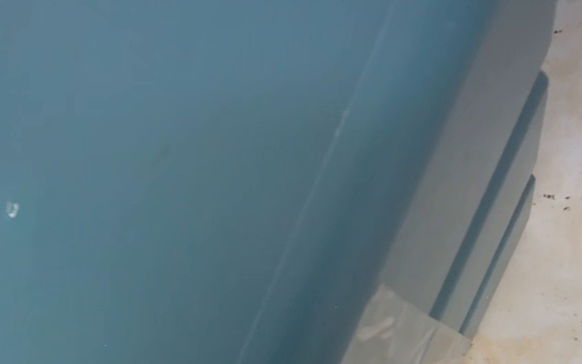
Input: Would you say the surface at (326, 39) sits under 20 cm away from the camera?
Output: yes
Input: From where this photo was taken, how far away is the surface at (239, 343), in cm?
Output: 8.3 cm
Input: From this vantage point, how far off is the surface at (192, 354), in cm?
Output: 8.4 cm
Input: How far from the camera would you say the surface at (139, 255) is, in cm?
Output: 9.7 cm
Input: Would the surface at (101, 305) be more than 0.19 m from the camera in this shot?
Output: no
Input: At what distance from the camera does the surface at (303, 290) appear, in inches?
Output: 2.9 in
